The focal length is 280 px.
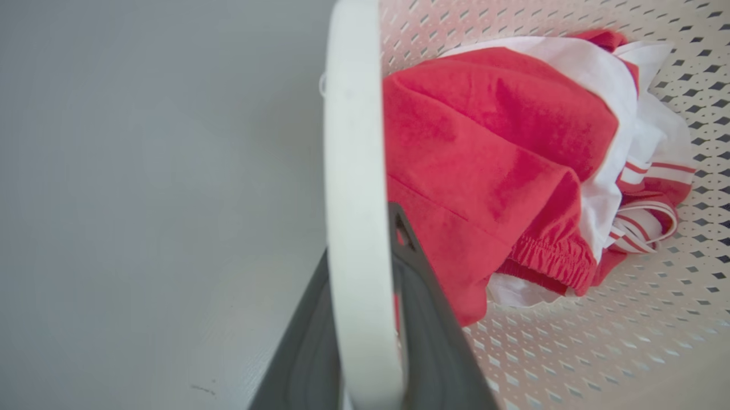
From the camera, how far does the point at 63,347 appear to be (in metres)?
0.19

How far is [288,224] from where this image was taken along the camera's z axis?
219 mm

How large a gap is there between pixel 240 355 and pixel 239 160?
0.15 meters

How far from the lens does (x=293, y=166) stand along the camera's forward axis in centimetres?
21.9

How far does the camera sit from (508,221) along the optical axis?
123mm

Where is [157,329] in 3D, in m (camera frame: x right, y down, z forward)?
(-0.154, 0.101, 0.202)

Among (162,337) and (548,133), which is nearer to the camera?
(548,133)

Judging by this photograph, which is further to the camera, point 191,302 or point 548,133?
point 191,302

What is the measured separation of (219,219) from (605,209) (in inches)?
10.15

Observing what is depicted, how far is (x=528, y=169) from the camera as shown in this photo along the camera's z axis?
0.437 ft

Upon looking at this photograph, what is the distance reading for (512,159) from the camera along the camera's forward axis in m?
0.13

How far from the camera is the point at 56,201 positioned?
19.1 centimetres

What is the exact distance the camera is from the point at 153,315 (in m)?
0.20

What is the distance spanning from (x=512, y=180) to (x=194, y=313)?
234 mm

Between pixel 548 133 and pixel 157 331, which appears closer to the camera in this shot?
pixel 548 133

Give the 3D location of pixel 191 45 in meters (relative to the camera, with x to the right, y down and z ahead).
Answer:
(-0.127, -0.112, 0.202)

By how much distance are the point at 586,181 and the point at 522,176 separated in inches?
2.17

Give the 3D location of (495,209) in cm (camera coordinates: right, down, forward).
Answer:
(5.9, 0.6, 12.4)

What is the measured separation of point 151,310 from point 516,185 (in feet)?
0.84

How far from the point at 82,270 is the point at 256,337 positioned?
0.14 m

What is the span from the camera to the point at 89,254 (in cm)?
19.3
